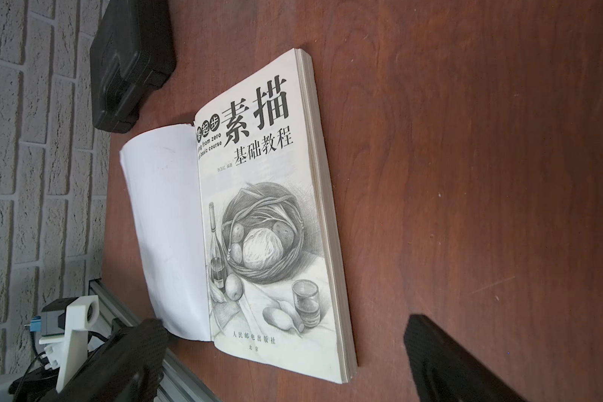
Input: How far is the open book at x=262, y=207 beyond where the jaws currently end, along the gripper axis in cm? Reply in plain English.
Output: For the fingertips to be even with the open book at x=262, y=207, the arm must advance 15.2 centimeters.
Input: Looking at the image, how far left or right of the fingertips is the open book at x=262, y=207 in cm? Reply in plain English.
Output: The side offset from the fingertips to the open book at x=262, y=207 works out to 2.7 centimeters left.
